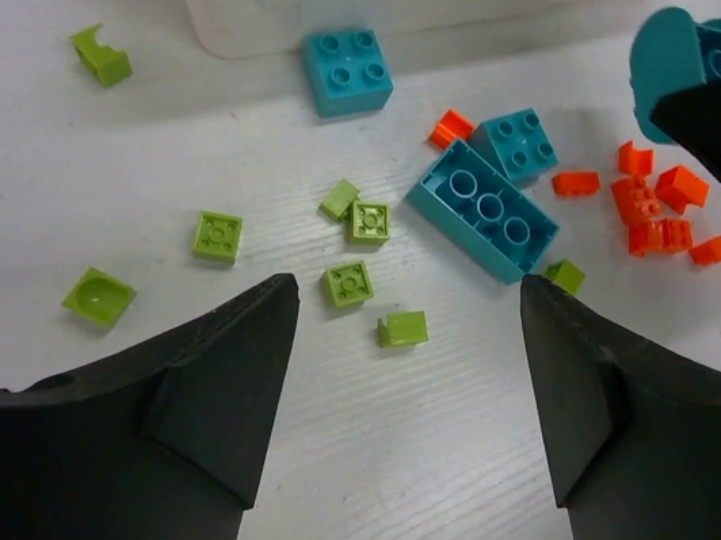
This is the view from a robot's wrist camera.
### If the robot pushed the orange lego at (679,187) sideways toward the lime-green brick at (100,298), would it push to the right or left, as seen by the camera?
left

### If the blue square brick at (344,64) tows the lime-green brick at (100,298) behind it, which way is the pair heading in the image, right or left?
right

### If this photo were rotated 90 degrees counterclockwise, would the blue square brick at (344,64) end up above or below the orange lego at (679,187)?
below

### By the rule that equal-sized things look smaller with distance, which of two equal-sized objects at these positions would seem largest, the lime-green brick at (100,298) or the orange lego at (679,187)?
the lime-green brick

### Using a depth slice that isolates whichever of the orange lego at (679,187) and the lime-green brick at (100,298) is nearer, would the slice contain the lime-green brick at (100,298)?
yes

